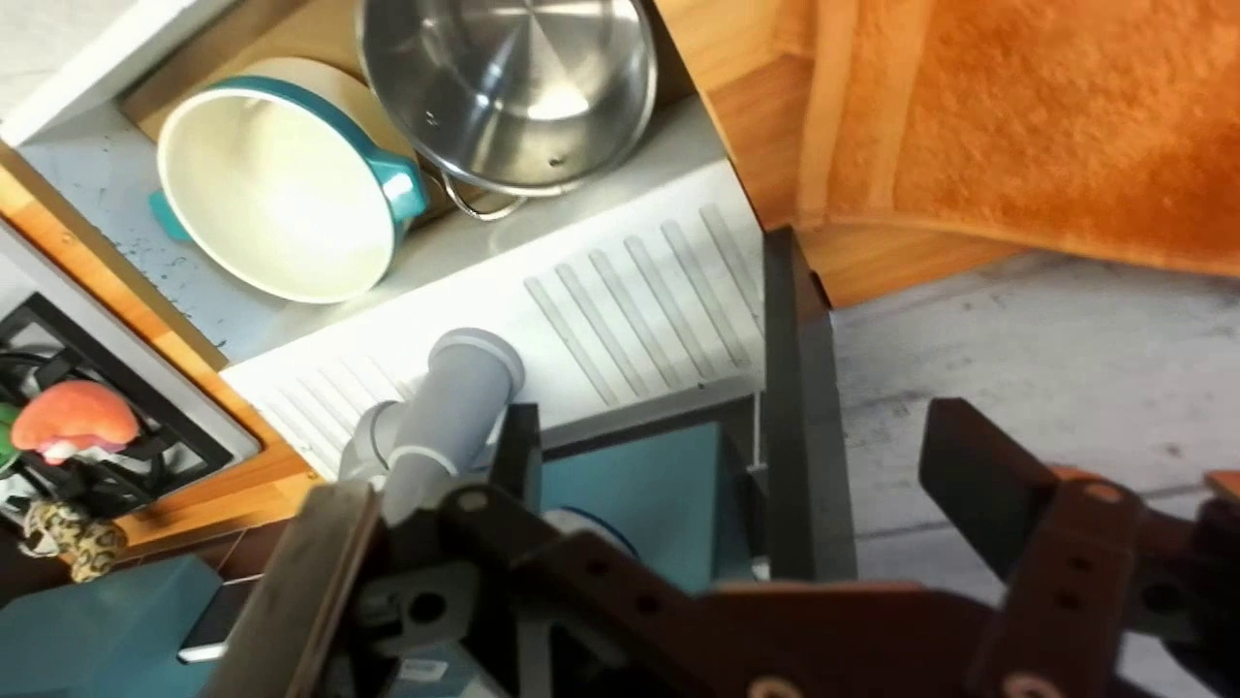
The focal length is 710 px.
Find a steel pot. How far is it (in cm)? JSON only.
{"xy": [504, 107], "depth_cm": 35.6}
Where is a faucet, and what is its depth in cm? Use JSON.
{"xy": [454, 401], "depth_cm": 33.3}
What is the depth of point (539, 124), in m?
0.351
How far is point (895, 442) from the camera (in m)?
0.270
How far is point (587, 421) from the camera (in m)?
0.389
